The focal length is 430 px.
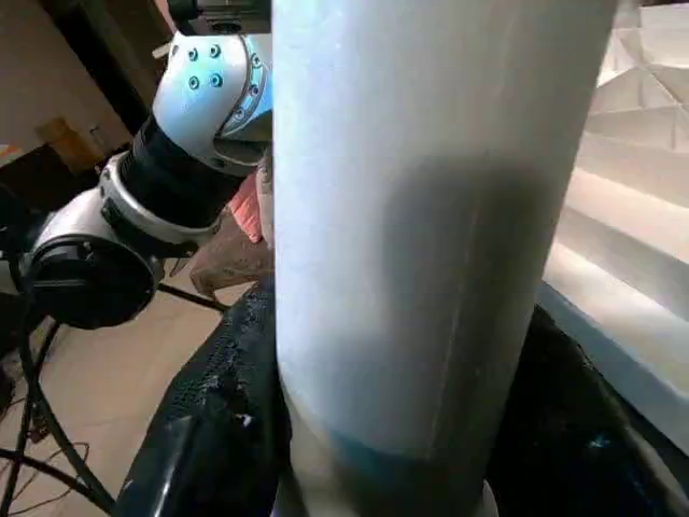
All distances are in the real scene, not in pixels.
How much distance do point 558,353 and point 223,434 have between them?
0.056 m

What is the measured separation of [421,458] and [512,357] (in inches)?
0.87

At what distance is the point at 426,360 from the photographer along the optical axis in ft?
0.198

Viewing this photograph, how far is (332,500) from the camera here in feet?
0.252

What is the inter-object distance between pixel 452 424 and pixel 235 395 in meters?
0.034

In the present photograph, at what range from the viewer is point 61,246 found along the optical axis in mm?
276

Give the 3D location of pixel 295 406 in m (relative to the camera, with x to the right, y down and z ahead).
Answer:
(-0.008, 0.024, 0.071)

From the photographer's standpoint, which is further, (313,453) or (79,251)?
(79,251)

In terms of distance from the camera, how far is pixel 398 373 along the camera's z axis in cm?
6.1

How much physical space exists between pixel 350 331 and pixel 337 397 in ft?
0.041

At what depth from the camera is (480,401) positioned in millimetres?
67

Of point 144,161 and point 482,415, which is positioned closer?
point 482,415

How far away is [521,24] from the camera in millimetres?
44

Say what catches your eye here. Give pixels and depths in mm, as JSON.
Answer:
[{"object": "tube", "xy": [430, 215], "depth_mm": 51}]

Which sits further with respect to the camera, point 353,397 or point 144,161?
point 144,161

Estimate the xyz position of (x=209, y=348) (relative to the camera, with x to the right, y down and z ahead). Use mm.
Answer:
(-23, 15, 74)

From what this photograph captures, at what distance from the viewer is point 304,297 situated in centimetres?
6.3

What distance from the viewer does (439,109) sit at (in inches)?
1.84
